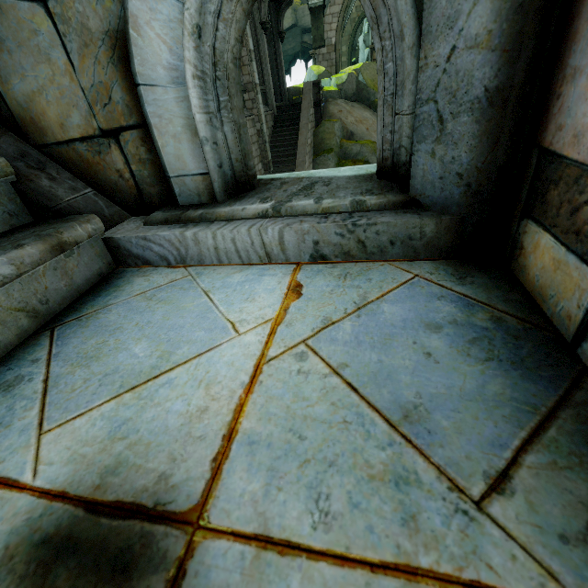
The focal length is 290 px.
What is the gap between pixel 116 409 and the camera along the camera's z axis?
0.69m

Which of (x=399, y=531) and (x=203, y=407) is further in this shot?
(x=203, y=407)

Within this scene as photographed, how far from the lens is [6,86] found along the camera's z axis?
1359 millimetres

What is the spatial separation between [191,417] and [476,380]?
24.4 inches

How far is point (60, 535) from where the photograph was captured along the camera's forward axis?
49cm

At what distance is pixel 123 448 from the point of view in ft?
1.99

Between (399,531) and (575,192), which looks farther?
(575,192)

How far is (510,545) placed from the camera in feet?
1.33

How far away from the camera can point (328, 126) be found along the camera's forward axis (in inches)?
681

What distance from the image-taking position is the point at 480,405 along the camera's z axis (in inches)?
22.7

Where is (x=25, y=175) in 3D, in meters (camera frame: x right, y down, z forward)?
(-1.21, -0.53, 1.32)

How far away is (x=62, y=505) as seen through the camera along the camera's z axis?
529 millimetres

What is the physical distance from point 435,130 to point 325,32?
28082 mm

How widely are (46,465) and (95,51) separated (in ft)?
4.94

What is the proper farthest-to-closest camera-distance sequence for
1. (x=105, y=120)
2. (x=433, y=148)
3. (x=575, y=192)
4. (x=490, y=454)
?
(x=105, y=120) > (x=433, y=148) > (x=575, y=192) > (x=490, y=454)

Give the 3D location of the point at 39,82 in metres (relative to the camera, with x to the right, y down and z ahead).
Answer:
(-1.14, -0.95, 1.32)

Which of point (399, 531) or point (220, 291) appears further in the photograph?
point (220, 291)

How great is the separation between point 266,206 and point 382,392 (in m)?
0.91

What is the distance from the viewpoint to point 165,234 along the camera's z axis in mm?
1246

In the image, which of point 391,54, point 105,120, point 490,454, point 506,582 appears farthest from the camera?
point 105,120

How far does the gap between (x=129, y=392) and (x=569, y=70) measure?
1289 millimetres

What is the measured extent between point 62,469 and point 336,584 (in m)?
0.55

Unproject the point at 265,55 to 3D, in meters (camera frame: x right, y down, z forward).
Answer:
(-1.55, -13.20, 16.28)
